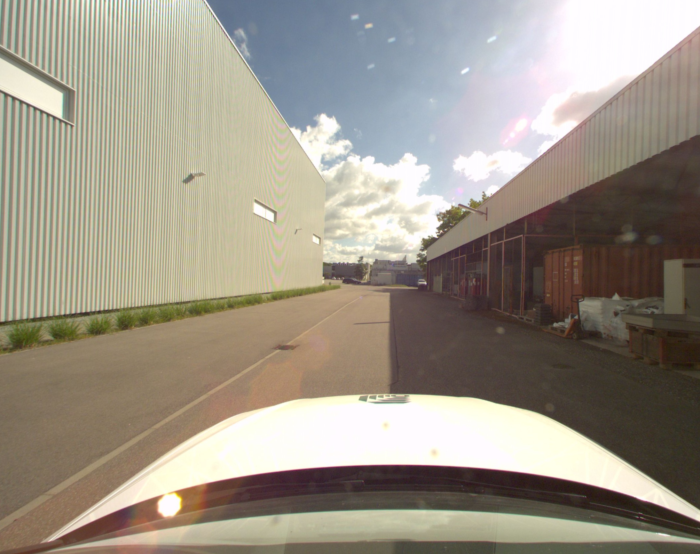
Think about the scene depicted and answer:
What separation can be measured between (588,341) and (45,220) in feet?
47.4

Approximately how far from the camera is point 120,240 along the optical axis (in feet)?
37.8

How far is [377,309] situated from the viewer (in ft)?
51.2

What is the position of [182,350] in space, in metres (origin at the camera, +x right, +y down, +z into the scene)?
(-3.42, 1.51, 6.80)

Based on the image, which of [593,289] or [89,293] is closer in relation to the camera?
[593,289]

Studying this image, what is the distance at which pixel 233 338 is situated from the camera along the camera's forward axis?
824 cm

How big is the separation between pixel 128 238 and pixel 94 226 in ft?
4.26

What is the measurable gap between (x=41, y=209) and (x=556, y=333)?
46.7 ft

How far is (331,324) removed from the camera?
1091 centimetres

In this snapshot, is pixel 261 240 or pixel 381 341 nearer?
pixel 381 341

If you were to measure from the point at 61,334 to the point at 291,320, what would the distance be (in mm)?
5996

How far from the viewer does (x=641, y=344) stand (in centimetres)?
527

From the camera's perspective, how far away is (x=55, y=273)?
31.2 ft

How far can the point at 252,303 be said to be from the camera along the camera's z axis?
16.0 meters

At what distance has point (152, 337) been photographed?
812cm

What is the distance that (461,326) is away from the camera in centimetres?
976

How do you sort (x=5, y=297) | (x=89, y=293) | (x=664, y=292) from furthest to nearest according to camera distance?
1. (x=89, y=293)
2. (x=5, y=297)
3. (x=664, y=292)

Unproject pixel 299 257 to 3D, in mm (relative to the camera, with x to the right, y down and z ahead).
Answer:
(-5002, -1962, 32350)

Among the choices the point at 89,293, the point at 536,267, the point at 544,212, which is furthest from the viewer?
the point at 544,212

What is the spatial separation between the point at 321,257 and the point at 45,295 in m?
33.4

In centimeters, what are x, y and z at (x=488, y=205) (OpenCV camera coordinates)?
(714, -361, 1521)

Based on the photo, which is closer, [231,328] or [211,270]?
[231,328]

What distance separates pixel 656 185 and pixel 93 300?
2008 cm
